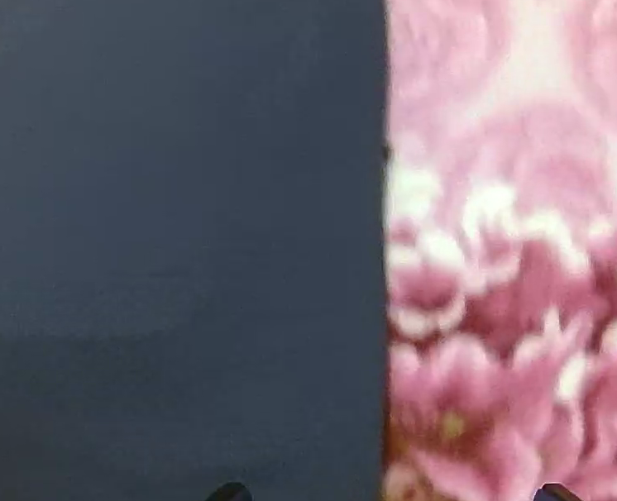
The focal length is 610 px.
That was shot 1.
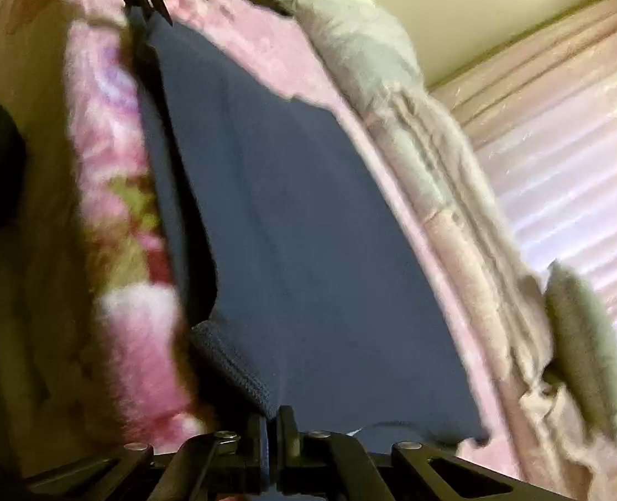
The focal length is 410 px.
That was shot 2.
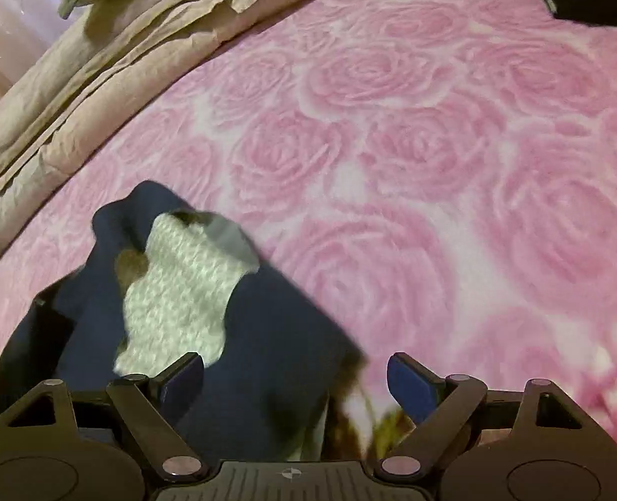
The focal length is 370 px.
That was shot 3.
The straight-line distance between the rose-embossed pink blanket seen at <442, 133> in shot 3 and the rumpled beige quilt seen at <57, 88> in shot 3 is 58 centimetres.
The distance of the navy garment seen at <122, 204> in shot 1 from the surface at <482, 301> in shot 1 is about 17 centimetres.
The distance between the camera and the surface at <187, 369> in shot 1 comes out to 25 centimetres.
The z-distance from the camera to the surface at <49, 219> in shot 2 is 18 centimetres.
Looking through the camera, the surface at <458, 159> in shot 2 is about 88 centimetres away.
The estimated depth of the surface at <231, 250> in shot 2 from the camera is 19 centimetres.
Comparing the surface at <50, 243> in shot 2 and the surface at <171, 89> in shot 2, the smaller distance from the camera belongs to the surface at <50, 243> in shot 2.
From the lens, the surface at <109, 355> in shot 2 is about 14 centimetres away.
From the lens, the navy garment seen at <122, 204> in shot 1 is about 29 centimetres away.
